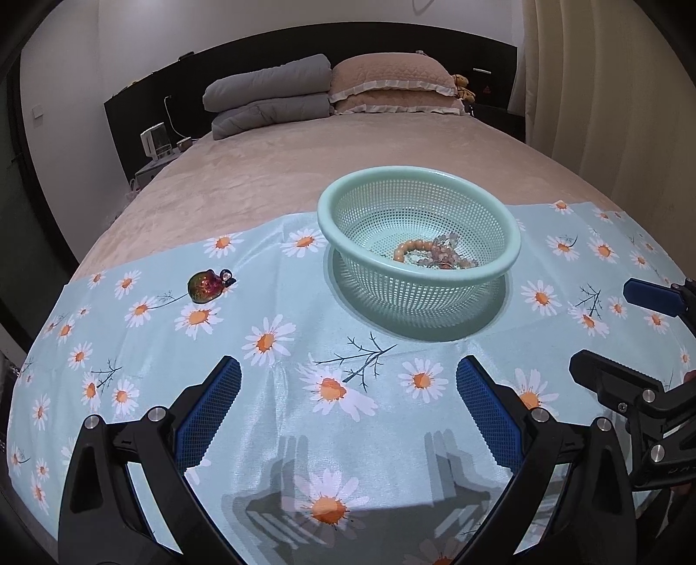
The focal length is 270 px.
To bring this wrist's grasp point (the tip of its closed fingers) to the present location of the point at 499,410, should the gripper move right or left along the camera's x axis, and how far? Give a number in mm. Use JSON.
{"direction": "right", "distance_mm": 50}

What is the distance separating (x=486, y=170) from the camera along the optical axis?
19.88 inches

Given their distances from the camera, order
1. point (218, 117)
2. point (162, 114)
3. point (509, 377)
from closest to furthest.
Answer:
point (509, 377) < point (218, 117) < point (162, 114)

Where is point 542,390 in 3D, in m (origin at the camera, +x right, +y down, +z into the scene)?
(0.176, 0.096, 0.179)

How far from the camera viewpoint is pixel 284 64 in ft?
3.789

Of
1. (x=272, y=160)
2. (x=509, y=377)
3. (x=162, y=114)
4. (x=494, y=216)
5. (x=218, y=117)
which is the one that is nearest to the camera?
(x=509, y=377)

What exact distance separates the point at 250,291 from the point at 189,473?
7.99 inches

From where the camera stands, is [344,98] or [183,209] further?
[344,98]

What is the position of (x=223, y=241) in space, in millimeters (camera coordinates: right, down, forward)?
(-180, -60, 358)

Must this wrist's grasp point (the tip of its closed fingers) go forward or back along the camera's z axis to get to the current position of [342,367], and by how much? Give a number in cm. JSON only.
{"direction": "forward", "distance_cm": 8.7}

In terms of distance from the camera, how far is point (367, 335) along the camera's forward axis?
0.236 metres

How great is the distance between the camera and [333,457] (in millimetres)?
161

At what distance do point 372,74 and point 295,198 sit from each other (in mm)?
1059

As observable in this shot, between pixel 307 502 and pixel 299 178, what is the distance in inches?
20.14

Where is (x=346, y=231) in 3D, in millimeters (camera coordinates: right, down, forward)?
(-1, -61, 313)

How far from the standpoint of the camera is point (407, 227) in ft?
1.148

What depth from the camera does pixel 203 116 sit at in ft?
4.180

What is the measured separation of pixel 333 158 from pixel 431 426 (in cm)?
57.0

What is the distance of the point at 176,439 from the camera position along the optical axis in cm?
5.7

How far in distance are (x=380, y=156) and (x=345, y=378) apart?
1.717 feet

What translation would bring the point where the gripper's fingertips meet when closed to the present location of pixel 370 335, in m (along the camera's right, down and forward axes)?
(0.022, 0.012, 0.105)

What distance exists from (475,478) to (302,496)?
0.123m

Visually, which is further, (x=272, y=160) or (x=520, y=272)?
(x=272, y=160)

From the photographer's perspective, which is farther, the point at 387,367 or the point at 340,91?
the point at 340,91

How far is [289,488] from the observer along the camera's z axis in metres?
0.142

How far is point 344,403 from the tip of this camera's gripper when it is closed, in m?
0.087

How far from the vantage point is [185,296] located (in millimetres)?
290
